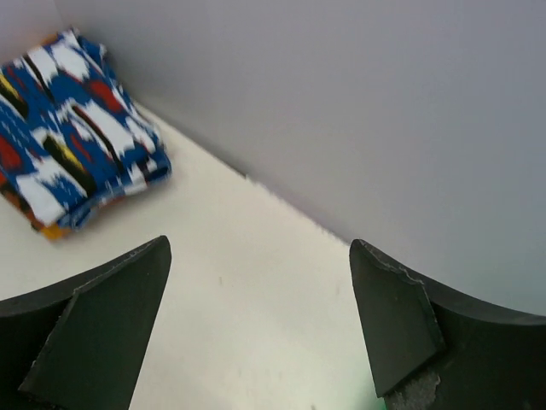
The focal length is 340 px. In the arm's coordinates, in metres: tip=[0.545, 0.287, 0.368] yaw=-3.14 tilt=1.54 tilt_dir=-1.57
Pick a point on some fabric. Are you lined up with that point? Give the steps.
Fabric: pixel (78, 149)
Going straight down, the gripper lands at: (243, 386)
Error right in the picture ≈ -0.251 m
Error up in the picture ≈ 0.273 m
Picture right, in the arm's axes = (cos(yaw), sin(yaw)) = (cos(-3.14), sin(-3.14)) = (-1.000, -0.002)
Picture up, in the arm's axes = (-sin(yaw), cos(yaw)) = (0.002, -1.000)
Move = error right × picture right + error up × picture up = -0.251 × (-1.000, -0.002) + 0.273 × (0.002, -1.000) = (0.252, -0.272) m
Goal = tip + move = (0.545, 0.287) + (0.252, -0.272) = (0.797, 0.015) m
Distance to move = √(0.252² + (-0.272)²) = 0.371 m
Lined up (within 0.02 m)? 0.371 ≥ 0.02, so no
